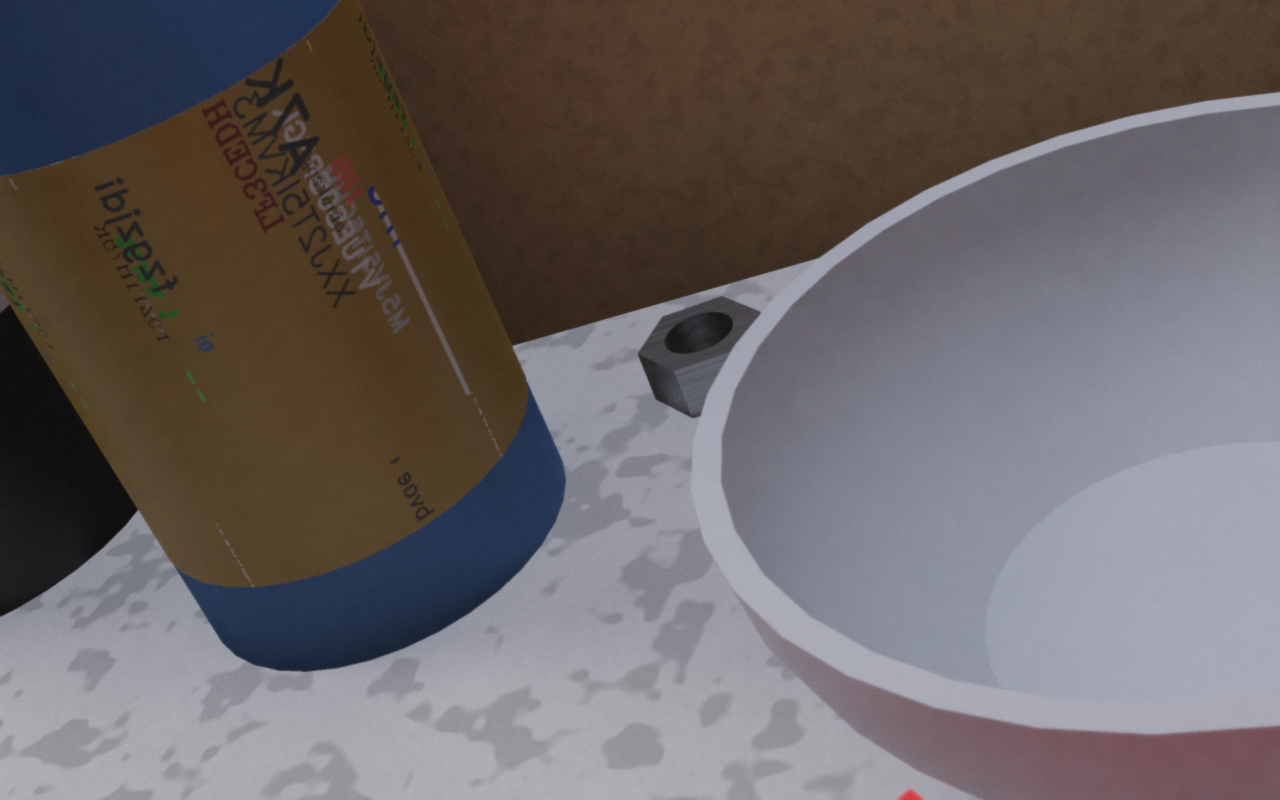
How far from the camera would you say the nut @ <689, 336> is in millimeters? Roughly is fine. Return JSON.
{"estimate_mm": 245}
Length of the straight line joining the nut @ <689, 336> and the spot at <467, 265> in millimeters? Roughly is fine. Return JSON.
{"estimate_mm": 42}
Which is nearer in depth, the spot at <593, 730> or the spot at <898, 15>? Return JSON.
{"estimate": "spot at <593, 730>"}
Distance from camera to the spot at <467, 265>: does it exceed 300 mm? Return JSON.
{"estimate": false}
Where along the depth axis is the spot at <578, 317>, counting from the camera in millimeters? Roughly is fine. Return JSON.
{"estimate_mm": 270}
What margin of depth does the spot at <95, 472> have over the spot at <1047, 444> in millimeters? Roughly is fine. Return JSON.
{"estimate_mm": 68}
